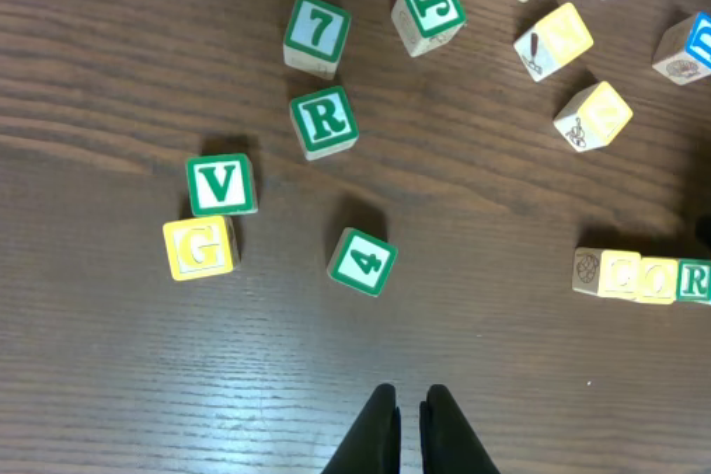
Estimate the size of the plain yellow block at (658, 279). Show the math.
Real span ≈ 3.0 cm
Opposite edges: (656, 303), (660, 258)
Span in pixels = √((660 - 656)² + (303 - 258)²) = 45 px
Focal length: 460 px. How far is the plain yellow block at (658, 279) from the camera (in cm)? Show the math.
Depth = focal length × real span / span in pixels = 460 × 3.0 / 45 = 30.7 cm
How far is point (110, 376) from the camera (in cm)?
25.5
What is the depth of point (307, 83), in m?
0.27
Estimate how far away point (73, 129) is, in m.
0.24
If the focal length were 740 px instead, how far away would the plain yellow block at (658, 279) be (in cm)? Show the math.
Depth = focal length × real span / span in pixels = 740 × 3.0 / 45 = 49.3 cm
